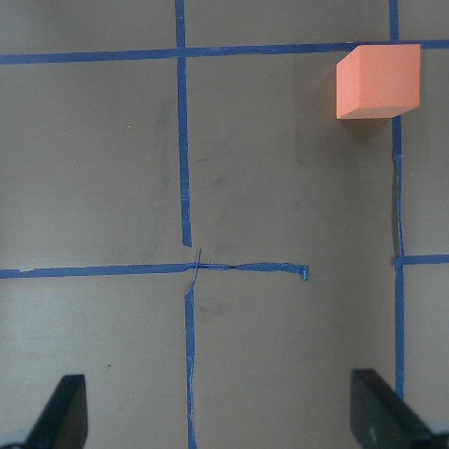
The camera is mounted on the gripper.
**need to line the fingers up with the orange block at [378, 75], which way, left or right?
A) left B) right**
B)

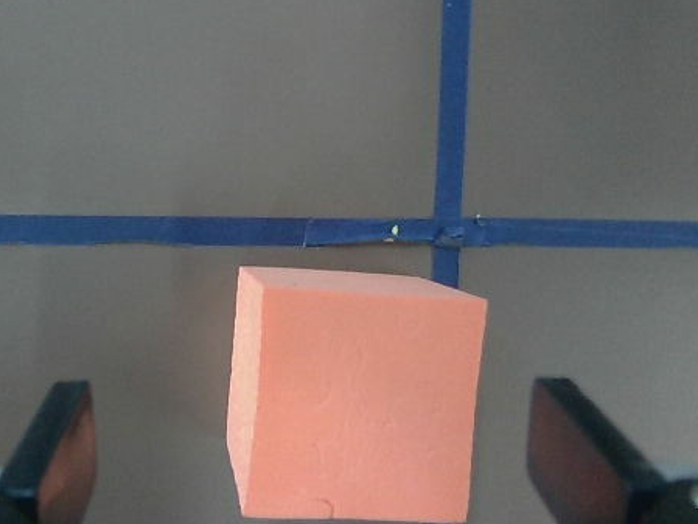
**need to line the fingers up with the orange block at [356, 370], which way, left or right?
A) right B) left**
A)

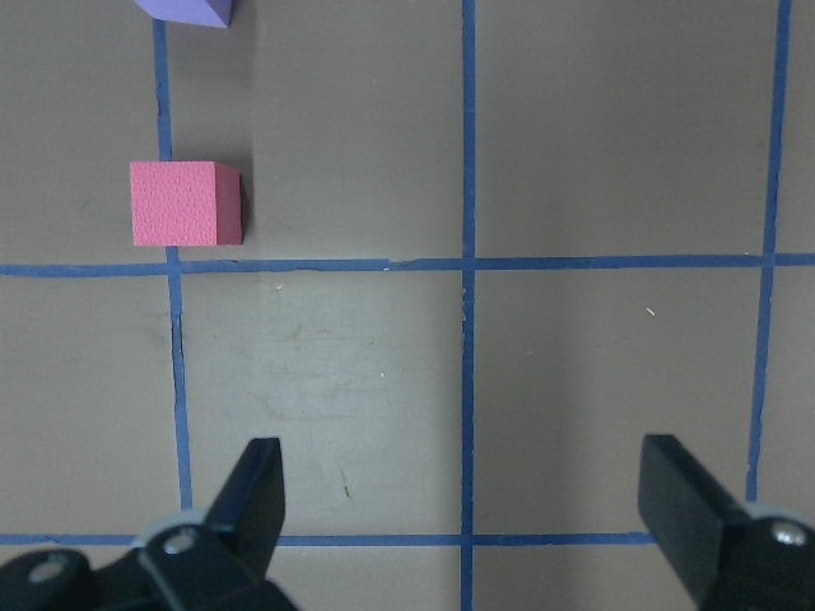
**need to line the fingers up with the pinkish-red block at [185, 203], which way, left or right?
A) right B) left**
B)

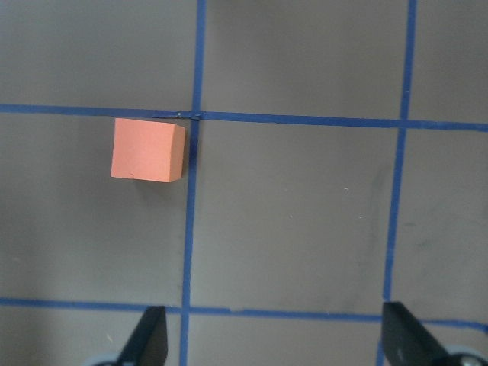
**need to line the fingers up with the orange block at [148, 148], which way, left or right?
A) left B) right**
A)

